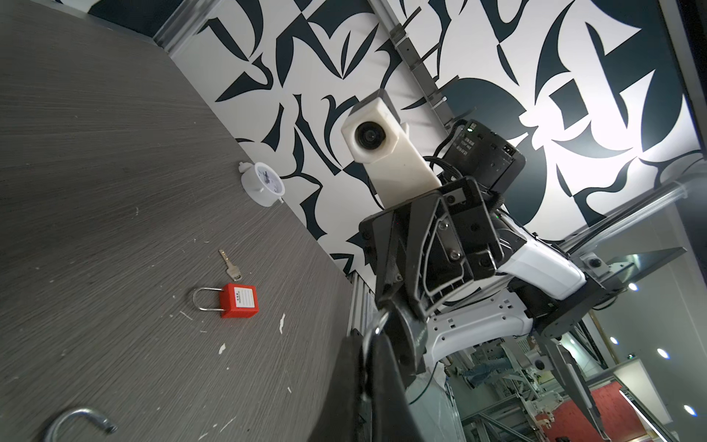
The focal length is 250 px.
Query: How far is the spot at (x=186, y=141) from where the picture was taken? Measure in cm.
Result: 44.8
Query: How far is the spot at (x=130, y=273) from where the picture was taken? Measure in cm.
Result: 26.4
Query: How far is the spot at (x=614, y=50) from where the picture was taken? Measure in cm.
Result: 56.7
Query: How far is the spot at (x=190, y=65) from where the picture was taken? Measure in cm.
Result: 61.5
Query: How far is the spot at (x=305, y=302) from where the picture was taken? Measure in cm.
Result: 48.7
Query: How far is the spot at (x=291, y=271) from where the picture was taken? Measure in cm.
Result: 50.5
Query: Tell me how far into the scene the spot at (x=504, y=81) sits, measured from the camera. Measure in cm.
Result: 59.6
